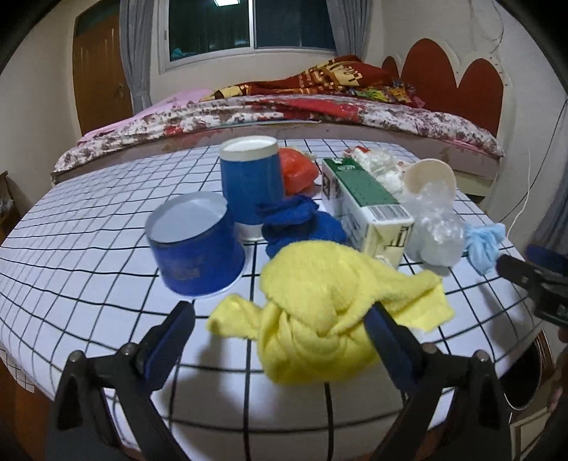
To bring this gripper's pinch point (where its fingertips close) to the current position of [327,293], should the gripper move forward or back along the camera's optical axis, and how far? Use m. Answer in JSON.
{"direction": "back", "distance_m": 0.035}

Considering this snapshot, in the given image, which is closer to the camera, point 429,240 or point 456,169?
point 429,240

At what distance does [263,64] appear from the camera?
1.420 meters

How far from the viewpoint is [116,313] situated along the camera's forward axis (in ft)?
0.453

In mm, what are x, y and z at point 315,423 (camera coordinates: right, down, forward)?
(20, 97, 85)

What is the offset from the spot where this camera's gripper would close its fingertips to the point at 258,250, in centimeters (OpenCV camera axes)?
(-1.7, -2.6, 6.4)

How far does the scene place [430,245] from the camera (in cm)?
14.2

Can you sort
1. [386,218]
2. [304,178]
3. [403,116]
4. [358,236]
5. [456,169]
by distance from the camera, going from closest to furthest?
[386,218] < [358,236] < [304,178] < [403,116] < [456,169]

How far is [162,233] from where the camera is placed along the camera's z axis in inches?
5.45

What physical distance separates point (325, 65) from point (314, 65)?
0.889 ft

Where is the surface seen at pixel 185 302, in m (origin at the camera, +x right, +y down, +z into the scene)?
(-0.047, 0.031, 0.102)

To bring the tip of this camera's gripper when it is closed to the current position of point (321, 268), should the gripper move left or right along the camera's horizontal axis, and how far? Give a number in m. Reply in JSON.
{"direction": "right", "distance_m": 0.022}

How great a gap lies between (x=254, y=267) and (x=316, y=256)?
0.083m

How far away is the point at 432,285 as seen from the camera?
131mm

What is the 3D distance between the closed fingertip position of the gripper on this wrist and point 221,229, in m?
0.059

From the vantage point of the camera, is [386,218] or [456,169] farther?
[456,169]

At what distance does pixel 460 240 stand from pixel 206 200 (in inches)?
8.45

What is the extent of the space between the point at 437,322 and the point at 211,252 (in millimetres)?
171

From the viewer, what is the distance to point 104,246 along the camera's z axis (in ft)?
0.669

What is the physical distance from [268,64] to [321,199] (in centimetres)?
189.6

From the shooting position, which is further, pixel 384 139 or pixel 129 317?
pixel 384 139

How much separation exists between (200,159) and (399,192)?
14.57 inches

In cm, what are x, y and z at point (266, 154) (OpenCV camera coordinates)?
(-0.9, -7.1, 16.8)

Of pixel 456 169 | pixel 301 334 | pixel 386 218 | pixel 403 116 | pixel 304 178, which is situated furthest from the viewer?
pixel 456 169

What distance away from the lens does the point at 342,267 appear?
103 millimetres

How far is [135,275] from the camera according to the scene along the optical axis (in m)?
0.172

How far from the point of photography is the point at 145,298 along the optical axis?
0.153m
